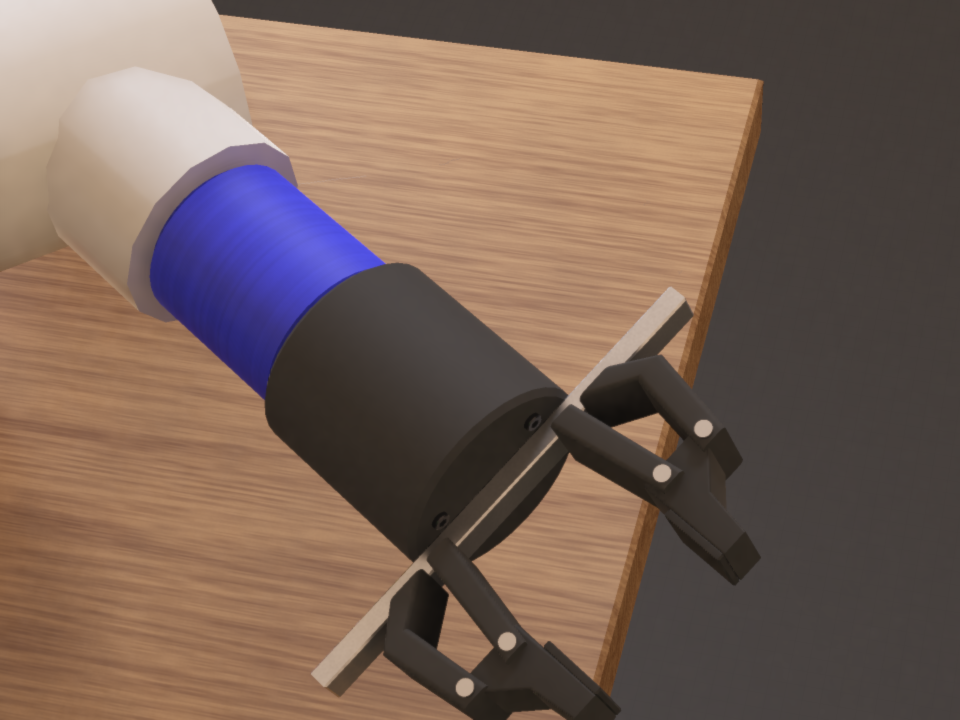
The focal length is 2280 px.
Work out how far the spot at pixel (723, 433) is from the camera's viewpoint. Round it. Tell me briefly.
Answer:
Maybe 0.56 metres.
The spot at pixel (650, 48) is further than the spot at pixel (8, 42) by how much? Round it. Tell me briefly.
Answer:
1.43 metres, approximately.
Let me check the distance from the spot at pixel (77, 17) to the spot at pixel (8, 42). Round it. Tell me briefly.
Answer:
About 0.02 metres apart.
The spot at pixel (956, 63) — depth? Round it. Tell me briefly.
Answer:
Close to 2.03 metres.
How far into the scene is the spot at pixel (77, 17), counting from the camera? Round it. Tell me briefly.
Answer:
Maybe 0.64 metres.
